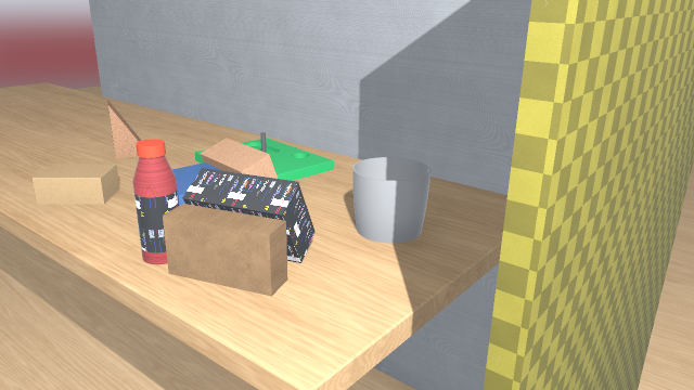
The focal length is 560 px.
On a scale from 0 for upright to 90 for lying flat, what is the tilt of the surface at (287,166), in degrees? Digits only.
89
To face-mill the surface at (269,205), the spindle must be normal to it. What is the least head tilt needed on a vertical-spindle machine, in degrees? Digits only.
30
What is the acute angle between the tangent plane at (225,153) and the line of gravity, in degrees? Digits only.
71
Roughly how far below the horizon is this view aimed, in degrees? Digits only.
21
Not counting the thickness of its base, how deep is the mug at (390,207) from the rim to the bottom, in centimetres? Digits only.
8
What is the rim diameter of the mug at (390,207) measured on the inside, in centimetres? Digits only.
10
